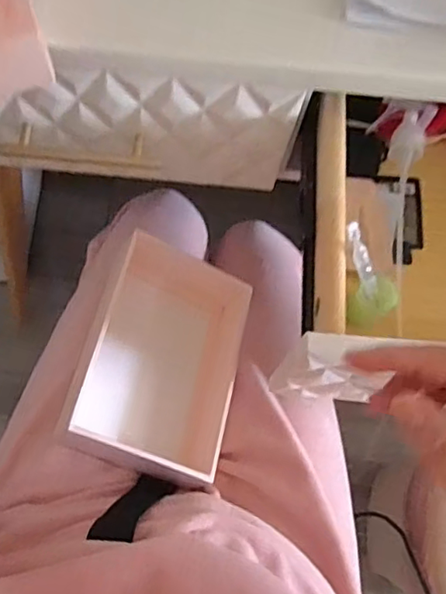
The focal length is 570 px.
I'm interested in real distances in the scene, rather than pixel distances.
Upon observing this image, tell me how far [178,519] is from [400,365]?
198 mm

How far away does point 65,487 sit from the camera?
1.443 ft

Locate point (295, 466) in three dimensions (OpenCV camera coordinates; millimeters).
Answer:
(57, 138, 458)

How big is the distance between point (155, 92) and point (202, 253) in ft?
0.702

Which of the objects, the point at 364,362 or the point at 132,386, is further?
the point at 132,386

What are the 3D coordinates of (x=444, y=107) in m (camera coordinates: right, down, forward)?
(0.187, -0.161, 0.510)

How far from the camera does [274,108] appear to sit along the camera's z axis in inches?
17.80

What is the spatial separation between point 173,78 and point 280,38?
13.8 centimetres

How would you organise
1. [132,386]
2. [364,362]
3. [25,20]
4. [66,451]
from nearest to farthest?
[364,362] → [25,20] → [66,451] → [132,386]

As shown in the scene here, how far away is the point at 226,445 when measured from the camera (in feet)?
1.556

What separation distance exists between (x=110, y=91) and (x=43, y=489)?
31.8 centimetres

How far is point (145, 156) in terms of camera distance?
48.1cm

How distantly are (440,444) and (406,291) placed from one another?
25.8 cm

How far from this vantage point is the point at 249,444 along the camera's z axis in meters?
0.472

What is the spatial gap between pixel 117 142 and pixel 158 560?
33.9cm

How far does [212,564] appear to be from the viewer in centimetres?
35.0

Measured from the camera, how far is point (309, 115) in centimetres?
48.4

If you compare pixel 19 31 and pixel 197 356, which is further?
pixel 197 356

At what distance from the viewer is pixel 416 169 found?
1.727ft

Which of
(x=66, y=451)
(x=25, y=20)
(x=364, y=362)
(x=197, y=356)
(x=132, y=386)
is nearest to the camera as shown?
(x=364, y=362)

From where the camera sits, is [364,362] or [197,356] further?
[197,356]

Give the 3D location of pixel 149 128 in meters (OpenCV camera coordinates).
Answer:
(-0.063, -0.140, 0.476)

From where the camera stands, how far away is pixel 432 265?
50.1cm
